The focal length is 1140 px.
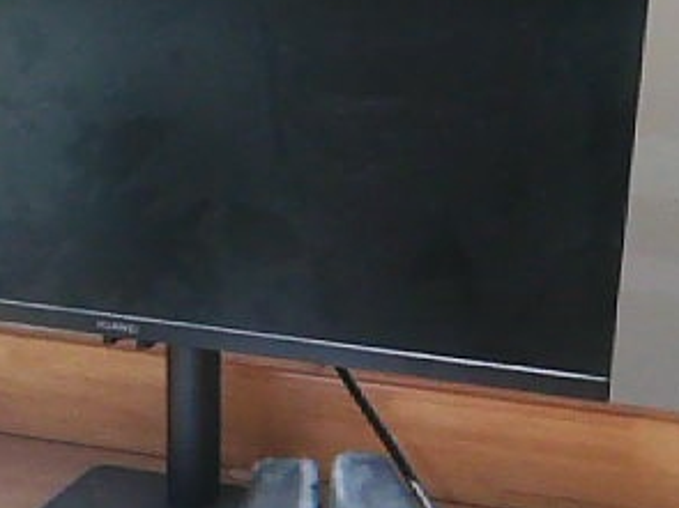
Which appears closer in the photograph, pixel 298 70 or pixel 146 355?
pixel 298 70

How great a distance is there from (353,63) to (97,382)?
1.253 ft

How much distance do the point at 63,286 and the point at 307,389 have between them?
21.8cm

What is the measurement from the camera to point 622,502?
75.3cm

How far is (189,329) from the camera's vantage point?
62.4 cm

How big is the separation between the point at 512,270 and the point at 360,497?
467 millimetres

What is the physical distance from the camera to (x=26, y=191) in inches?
25.18

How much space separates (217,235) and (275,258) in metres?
0.03

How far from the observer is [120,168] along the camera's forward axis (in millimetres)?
620

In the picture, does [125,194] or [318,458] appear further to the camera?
[318,458]

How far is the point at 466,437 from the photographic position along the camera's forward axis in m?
0.78

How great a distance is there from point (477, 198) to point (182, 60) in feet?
0.56

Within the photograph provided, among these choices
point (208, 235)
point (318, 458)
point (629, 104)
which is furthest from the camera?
point (318, 458)

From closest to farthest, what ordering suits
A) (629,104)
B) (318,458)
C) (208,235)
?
(629,104) → (208,235) → (318,458)

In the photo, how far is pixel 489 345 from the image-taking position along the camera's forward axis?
0.58 m

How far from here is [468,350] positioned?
1.902 ft

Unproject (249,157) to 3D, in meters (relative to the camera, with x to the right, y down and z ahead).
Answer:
(-0.047, -0.051, 0.596)

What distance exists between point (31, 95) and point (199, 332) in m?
0.16

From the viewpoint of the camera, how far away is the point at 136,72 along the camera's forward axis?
606 millimetres

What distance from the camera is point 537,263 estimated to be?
0.56 meters

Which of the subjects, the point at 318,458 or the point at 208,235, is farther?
the point at 318,458

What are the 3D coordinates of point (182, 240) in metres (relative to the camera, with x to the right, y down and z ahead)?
(-0.085, -0.008, 0.617)

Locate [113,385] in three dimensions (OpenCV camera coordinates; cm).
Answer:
(-16.6, 9.7, 84.0)
